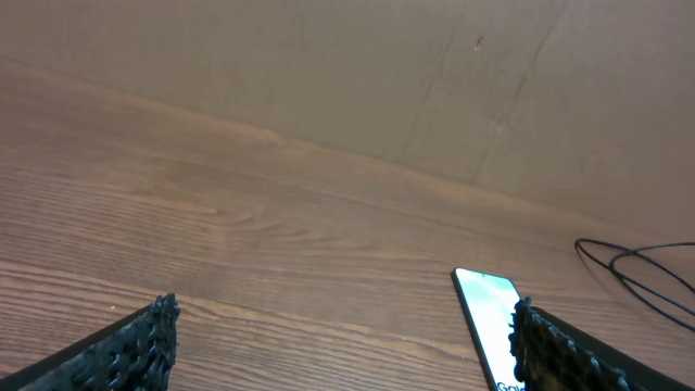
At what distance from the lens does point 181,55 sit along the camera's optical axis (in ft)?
1.81

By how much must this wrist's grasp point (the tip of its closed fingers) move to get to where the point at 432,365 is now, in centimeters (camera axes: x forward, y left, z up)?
(19.9, -7.2, -10.8)

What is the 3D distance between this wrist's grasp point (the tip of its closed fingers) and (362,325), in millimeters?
229

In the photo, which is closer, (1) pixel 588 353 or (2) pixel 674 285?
(1) pixel 588 353

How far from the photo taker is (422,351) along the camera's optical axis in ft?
1.00

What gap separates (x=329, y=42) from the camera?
545mm

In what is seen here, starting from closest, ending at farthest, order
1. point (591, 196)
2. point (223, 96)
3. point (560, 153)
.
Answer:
point (223, 96) → point (560, 153) → point (591, 196)

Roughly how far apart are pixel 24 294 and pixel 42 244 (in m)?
0.05

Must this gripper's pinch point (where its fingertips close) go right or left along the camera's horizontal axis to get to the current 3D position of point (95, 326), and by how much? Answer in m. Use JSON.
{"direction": "left", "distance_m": 0.175}

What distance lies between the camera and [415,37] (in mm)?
544

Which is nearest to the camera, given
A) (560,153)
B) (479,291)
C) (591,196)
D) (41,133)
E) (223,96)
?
(479,291)

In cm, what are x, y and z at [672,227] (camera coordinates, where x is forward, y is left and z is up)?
(72.6, -67.4, -6.5)

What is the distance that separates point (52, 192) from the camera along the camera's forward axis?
336 millimetres

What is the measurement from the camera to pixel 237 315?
0.923ft

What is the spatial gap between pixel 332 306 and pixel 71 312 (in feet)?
0.64

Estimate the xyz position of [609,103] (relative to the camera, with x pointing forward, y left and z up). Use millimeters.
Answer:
(597, -447, 158)

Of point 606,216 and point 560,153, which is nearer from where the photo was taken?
point 560,153

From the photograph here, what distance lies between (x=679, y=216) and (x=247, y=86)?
879 mm

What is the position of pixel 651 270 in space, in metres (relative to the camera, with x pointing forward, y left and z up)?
(0.572, -0.496, -0.123)

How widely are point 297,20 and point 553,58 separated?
16.14 inches

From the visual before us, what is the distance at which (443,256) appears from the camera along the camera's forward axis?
43.4cm

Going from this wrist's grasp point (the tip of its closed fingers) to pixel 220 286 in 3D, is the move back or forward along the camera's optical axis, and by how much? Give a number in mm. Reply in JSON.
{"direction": "forward", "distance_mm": 206}

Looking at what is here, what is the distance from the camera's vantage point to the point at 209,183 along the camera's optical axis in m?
0.42

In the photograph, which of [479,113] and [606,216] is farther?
[606,216]

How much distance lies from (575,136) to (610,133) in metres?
0.06

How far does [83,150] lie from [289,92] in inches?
11.74

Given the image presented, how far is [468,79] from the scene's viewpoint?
576 mm
